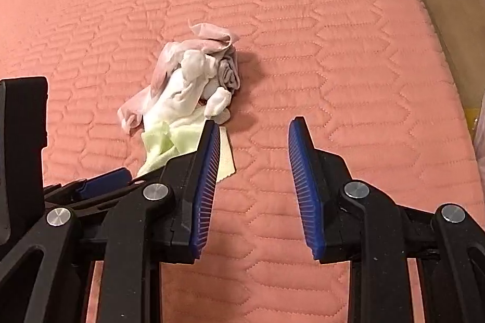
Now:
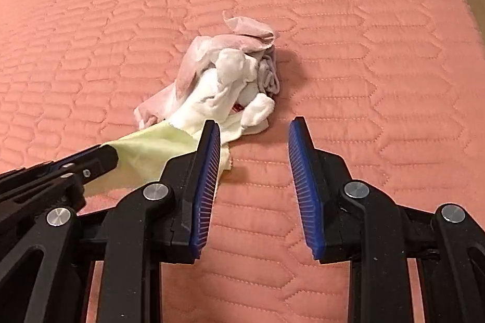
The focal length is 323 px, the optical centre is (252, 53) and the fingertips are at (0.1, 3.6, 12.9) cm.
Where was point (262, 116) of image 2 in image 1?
[221, 107]
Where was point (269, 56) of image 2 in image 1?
[230, 56]
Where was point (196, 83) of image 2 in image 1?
[167, 82]
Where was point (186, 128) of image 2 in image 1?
[158, 122]
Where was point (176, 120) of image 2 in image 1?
[151, 116]
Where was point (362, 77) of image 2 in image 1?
[314, 72]
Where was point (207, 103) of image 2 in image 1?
[175, 98]
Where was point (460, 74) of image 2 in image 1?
[408, 64]
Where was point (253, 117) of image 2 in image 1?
[213, 108]
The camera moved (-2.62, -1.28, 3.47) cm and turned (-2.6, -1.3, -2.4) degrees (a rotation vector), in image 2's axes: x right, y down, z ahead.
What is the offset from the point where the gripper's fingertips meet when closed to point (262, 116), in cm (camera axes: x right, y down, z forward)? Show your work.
Same point in image 1: (221, 107)
Lens distortion: small
With the camera's turn undone = (221, 107) rotated by (2.6, 1.3, 2.4) degrees = (227, 91)
Shift in x = 227 - 262 = -35 px
Pixels from centre = 227 - 252 = -25 px
Depth = (focal length * move right - pixels from centre * move ahead) / shift = (323 * (-2.62) - (-25) * 3.47) / (-35) = (-846.26 - (-86.75)) / (-35) = -759.51 / (-35) = 21.7 cm
Right of the camera = (x - centre x) * depth / focal length = (262 - 252) * 21.7 / 323 = 0.7 cm
Down from the camera = (y - centre y) * depth / focal length = (116 - 53) * 21.7 / 323 = 4.2 cm
From the fingertips = (right, down, depth) - fingertips = (0.7, 4.2, 21.7) - (0.1, 3.6, 12.9) = (0.6, 0.6, 8.8) cm
Between the fingers? no
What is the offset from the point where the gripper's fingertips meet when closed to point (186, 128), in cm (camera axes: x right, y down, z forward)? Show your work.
Same point in image 1: (158, 122)
Lens distortion: small
With the camera's turn undone = (158, 122) rotated by (2.6, 1.3, 2.4) degrees = (164, 103)
Shift in y = 103 - 128 = -25 px
Pixels from centre = 103 - 53 = 50 px
Depth = (focal length * move down - pixels from centre * move ahead) / shift = (323 * (-1.28) - 50 * 3.47) / (-25) = (-413.44 - 173.5) / (-25) = -586.94 / (-25) = 23.5 cm
Right of the camera ~ -5.0 cm
Down from the camera ~ 5.6 cm
From the fingertips = (right, down, depth) - fingertips = (-5.0, 5.6, 23.5) - (0.1, 3.6, 12.9) = (-5.1, 2.0, 10.6) cm
Between the fingers? no
